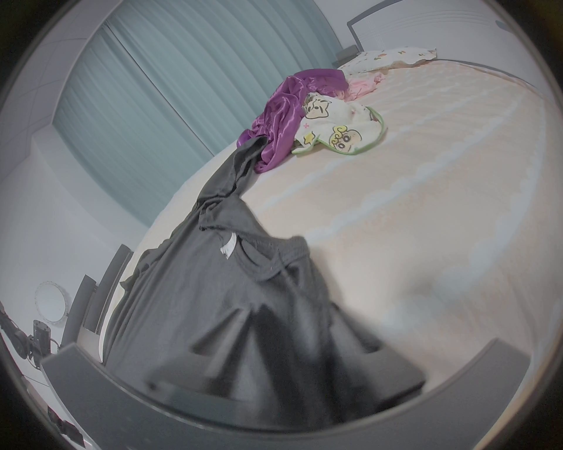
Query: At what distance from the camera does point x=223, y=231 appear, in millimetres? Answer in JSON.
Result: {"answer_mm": 192}
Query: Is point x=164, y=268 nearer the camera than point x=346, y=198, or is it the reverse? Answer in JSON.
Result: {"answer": "point x=346, y=198"}
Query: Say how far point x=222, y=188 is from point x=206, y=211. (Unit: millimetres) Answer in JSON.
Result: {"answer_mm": 45}
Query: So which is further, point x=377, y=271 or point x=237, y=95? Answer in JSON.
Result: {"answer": "point x=237, y=95"}
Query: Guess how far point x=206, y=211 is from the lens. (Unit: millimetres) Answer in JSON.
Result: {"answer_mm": 231}
